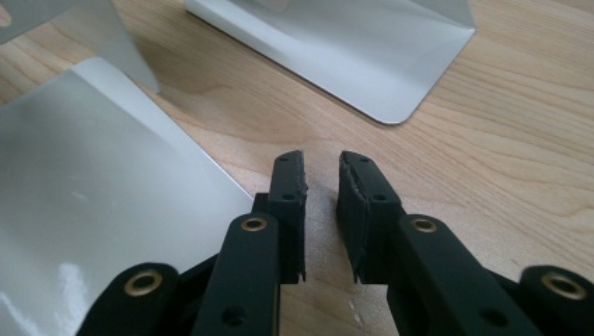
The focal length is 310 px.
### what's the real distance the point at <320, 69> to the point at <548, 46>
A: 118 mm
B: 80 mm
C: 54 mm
A

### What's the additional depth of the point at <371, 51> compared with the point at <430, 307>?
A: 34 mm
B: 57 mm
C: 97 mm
C

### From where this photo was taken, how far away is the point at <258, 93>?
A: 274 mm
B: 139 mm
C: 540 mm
B

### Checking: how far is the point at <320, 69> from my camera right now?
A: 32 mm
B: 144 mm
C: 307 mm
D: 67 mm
B

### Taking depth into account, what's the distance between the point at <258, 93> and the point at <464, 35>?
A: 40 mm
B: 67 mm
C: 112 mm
C

